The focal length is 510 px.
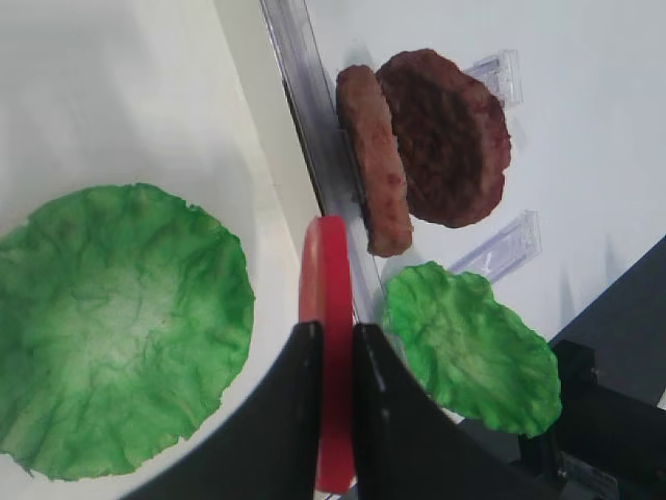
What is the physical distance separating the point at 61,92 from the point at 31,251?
62 mm

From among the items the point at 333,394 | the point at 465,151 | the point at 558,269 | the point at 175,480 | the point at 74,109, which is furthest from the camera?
the point at 558,269

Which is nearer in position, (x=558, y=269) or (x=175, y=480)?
(x=175, y=480)

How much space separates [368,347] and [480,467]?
0.131 ft

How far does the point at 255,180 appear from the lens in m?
0.253

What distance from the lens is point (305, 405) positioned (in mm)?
83

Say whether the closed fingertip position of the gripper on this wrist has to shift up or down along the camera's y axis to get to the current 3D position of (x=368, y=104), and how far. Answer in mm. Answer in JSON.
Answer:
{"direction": "up", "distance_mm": 76}

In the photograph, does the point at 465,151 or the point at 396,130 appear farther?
the point at 396,130

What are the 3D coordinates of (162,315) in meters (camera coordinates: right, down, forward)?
(-0.072, 0.037, 0.215)

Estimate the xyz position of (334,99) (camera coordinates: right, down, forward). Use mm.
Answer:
(0, -63, 252)

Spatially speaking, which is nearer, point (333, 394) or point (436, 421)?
point (436, 421)

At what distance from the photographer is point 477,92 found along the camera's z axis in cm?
21.5

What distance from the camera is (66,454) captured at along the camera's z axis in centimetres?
20.1

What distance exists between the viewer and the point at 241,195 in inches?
9.82

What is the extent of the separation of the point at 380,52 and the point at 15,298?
21.7cm

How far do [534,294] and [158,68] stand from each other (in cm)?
34.4

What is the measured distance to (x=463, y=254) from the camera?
0.362 m

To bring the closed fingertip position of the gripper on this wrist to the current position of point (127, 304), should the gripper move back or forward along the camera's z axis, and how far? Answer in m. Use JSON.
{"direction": "forward", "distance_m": 0.085}

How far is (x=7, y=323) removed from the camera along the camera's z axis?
183 millimetres

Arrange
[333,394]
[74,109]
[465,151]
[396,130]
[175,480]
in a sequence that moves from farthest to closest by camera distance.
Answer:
1. [396,130]
2. [465,151]
3. [74,109]
4. [333,394]
5. [175,480]

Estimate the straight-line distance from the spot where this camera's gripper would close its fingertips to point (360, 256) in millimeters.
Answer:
169

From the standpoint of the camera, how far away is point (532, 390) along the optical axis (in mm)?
273

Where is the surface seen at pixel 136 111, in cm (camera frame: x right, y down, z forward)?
(-8.2, -4.8, 21.4)

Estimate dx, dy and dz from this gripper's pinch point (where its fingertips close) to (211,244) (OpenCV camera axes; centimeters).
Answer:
(-5.5, -2.0, 10.2)

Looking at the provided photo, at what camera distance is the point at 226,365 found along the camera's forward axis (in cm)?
23.7

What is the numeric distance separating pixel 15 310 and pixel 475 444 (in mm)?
174
